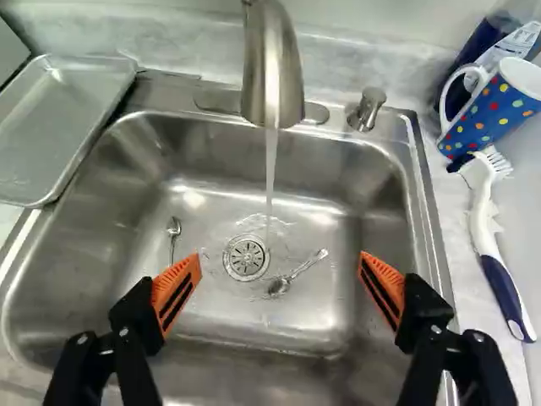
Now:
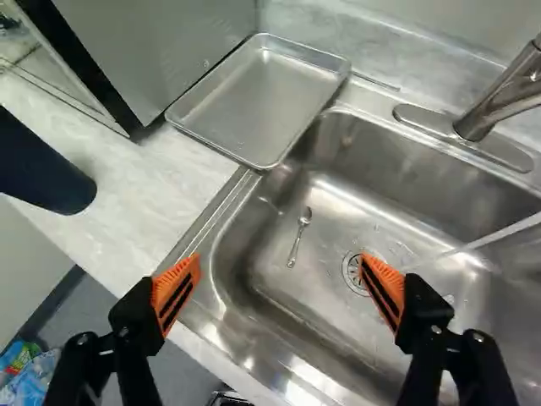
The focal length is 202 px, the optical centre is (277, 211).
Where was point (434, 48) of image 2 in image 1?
[201, 27]
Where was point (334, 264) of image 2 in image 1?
[215, 262]
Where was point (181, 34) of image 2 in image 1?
out of view
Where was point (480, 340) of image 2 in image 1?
on the gripper
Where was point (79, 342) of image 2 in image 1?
on the gripper
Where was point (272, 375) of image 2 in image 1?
out of view
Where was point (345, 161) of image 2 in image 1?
[185, 159]
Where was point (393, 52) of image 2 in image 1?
[171, 40]
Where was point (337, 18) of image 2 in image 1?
[101, 21]
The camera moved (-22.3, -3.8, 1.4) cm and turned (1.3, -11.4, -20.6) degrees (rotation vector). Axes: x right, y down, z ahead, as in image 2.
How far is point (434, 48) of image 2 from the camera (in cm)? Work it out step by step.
Match in image 1: (201, 27)
Lens distortion: too large to triangulate
Depth: about 34.9 cm
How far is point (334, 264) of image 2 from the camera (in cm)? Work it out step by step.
Match in image 1: (215, 262)
Lens distortion: small
With the camera's turn undone = (215, 262) rotated by (-1.3, 11.4, 20.6) degrees = (242, 247)
Shift in x = 242 - 334 = -92 px
Pixels from centre = 242 - 277 = -35 px
Depth = (focal length * move right - pixels from centre * move ahead) / shift = (202 * (-22.3) - (-35) * 1.4) / (-92) = (-4504.6 - (-49)) / (-92) = -4455.6 / (-92) = 48.4 cm
